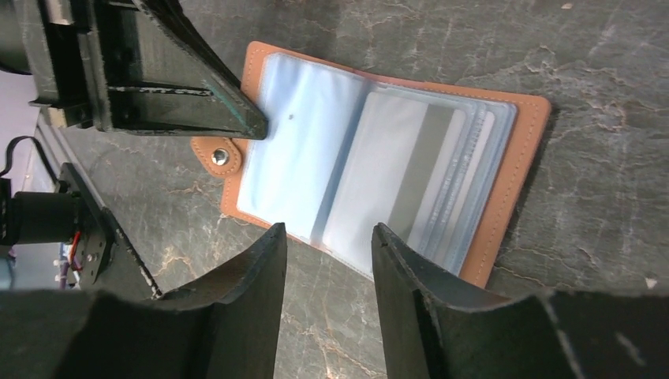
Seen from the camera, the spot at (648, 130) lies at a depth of 12 cm.
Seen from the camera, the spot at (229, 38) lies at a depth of 27 cm.
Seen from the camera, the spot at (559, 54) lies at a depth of 14 cm.
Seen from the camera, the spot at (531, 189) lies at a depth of 14 cm.
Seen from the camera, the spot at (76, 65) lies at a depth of 16 cm.
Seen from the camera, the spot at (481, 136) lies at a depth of 14 cm.
